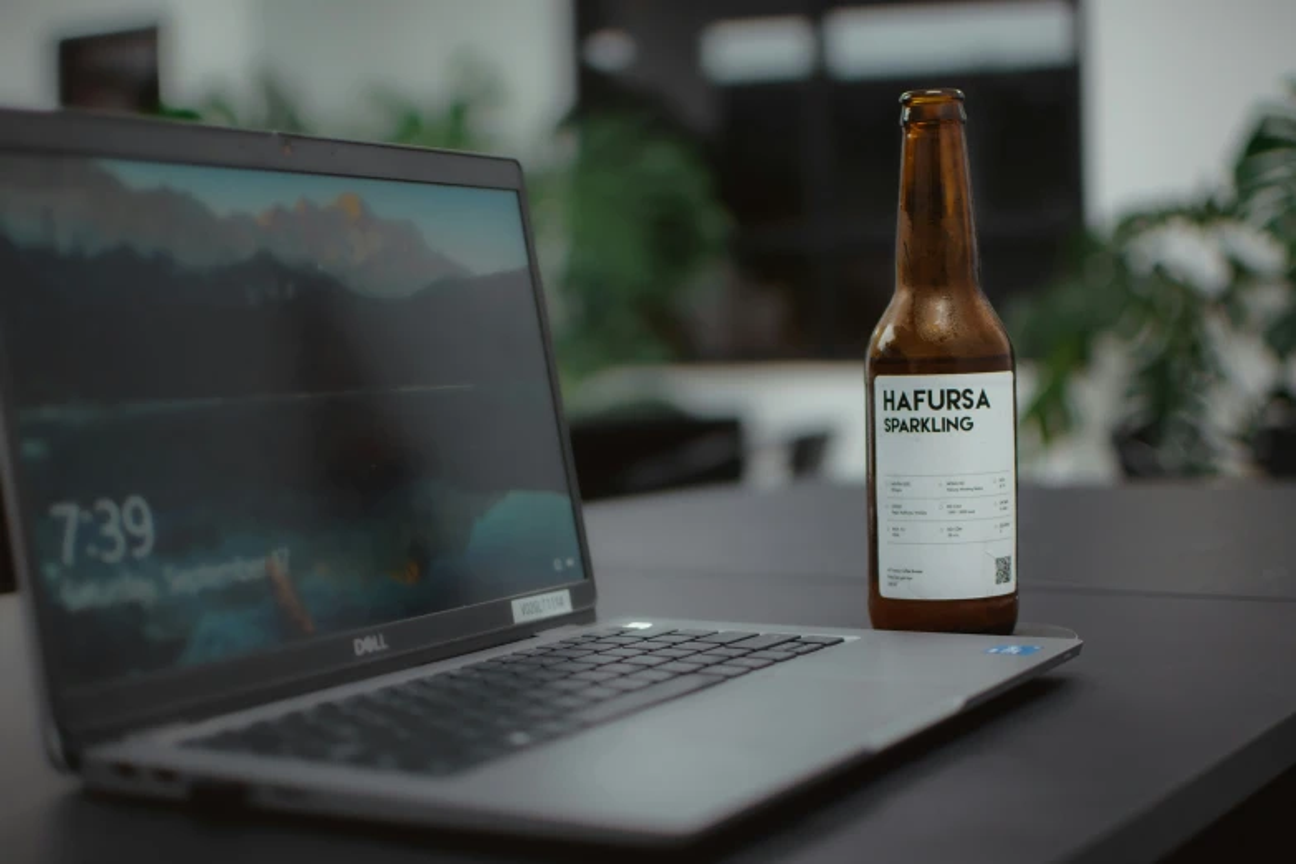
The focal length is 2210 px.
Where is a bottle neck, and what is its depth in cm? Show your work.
Location: (936, 211)
Endpoints: (932, 120), (937, 288)
Size in pixels = sqrt((937 - 932)**2 + (288 - 120)**2) = 168 px
Real size ~ 7.4 cm
Depth = focal length * real size / size in pixels = 2210 * 7.4 / 168 = 97.3 cm
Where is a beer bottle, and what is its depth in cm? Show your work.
Location: (940, 403)
Endpoints: (931, 90), (945, 626)
Size in pixels = sqrt((945 - 931)**2 + (626 - 90)**2) = 536 px
Real size ~ 22.8 cm
Depth = focal length * real size / size in pixels = 2210 * 22.8 / 536 = 94.0 cm
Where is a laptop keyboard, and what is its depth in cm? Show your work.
Location: (512, 699)
Endpoints: (184, 744), (840, 639)
Size in pixels = sqrt((840 - 184)**2 + (744 - 639)**2) = 664 px
Real size ~ 24.3 cm
Depth = focal length * real size / size in pixels = 2210 * 24.3 / 664 = 80.9 cm
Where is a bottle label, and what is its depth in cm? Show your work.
Location: (945, 485)
Endpoints: (944, 376), (947, 598)
Size in pixels = sqrt((947 - 944)**2 + (598 - 376)**2) = 222 px
Real size ~ 9.3 cm
Depth = focal length * real size / size in pixels = 2210 * 9.3 / 222 = 92.6 cm
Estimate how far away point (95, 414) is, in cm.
81.9
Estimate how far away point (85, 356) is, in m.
0.821
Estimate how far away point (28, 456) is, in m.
0.795
